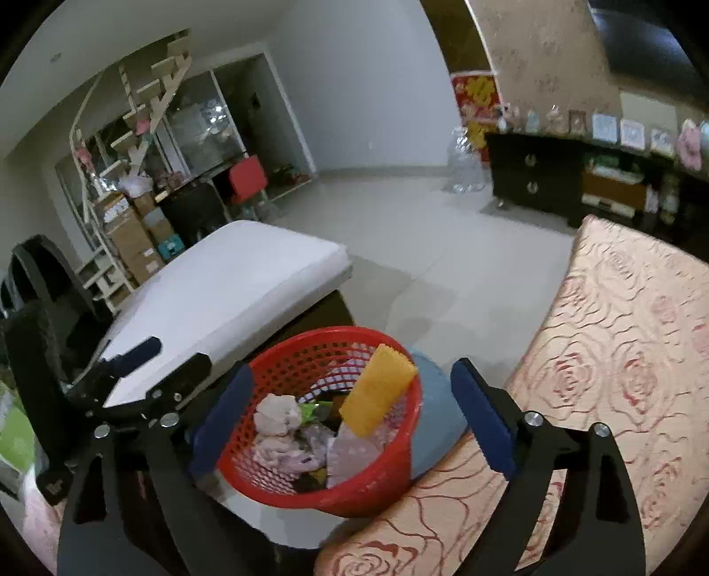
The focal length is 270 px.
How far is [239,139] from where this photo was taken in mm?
2874

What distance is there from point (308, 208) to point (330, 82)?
140.3 cm

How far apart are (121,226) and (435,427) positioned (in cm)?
242.9

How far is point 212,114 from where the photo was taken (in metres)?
2.54

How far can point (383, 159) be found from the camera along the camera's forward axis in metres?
2.45

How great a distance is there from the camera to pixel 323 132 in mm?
2846

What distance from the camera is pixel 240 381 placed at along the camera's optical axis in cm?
10.2

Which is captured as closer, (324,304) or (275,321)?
(275,321)

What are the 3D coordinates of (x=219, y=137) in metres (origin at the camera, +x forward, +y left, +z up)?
(2.736, 1.663, 1.943)

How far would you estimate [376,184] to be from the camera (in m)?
2.33

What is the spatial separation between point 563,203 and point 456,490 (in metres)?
1.35

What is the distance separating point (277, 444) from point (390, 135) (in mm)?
2516

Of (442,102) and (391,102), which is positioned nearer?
(442,102)

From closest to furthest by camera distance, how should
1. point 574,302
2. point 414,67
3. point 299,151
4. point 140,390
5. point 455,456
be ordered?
1. point 455,456
2. point 574,302
3. point 140,390
4. point 414,67
5. point 299,151

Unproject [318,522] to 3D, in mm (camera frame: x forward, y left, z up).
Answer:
(478, 81, -549)

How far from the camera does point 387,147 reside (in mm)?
2295

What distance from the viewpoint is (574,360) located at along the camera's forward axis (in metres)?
0.22

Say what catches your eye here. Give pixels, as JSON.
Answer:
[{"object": "rose-patterned cloth", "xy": [621, 337]}, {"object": "yellow foam net", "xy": [377, 397]}]
